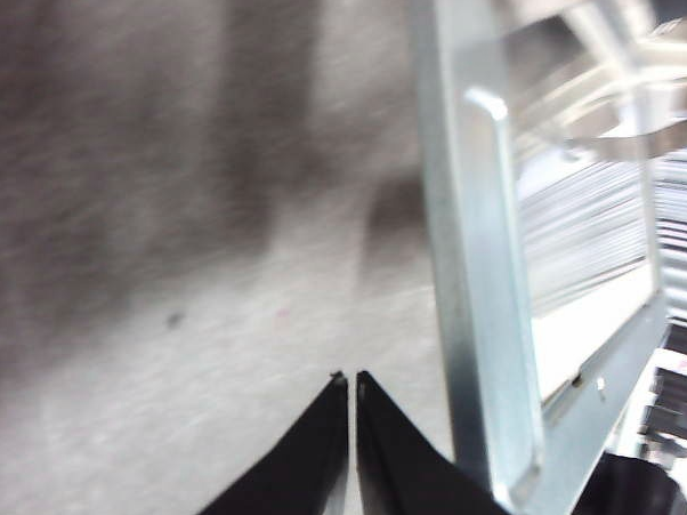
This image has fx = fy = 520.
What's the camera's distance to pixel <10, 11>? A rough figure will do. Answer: approximately 9 centimeters
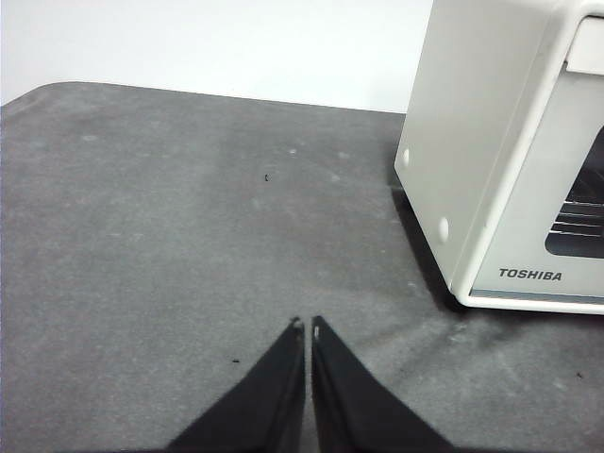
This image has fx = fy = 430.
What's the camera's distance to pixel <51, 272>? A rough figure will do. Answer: approximately 30 centimeters
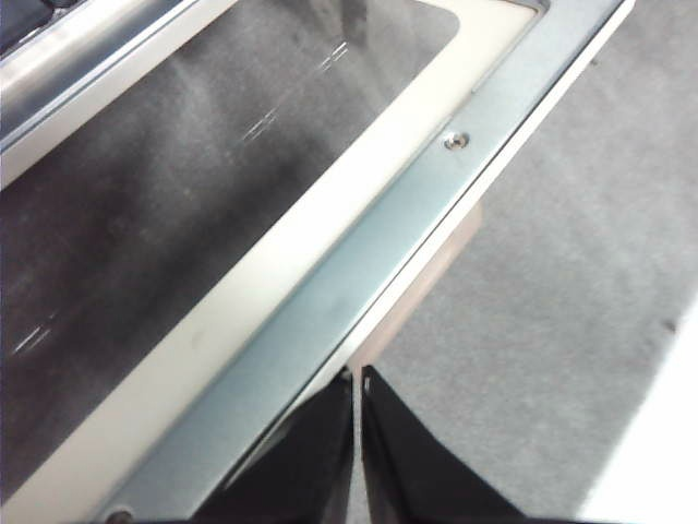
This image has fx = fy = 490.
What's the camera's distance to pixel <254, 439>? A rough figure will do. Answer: approximately 10 centimeters
